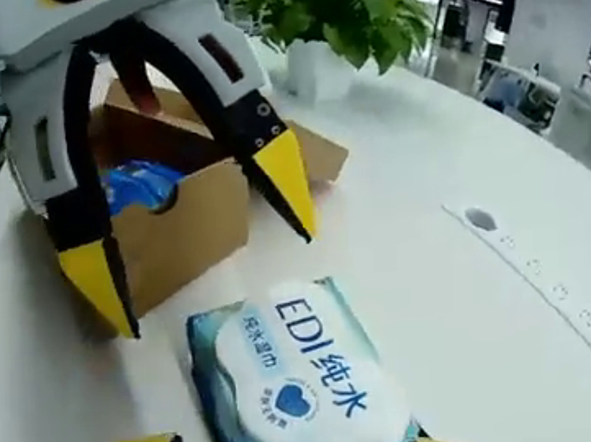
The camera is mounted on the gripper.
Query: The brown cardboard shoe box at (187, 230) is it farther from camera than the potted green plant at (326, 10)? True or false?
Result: False
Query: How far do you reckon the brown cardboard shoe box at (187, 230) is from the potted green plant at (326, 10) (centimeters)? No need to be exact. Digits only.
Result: 51
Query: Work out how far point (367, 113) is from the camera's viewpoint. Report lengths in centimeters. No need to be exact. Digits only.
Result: 64
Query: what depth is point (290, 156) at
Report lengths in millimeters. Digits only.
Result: 144
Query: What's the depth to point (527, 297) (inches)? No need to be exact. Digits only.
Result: 11
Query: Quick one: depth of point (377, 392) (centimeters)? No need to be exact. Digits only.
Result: 14
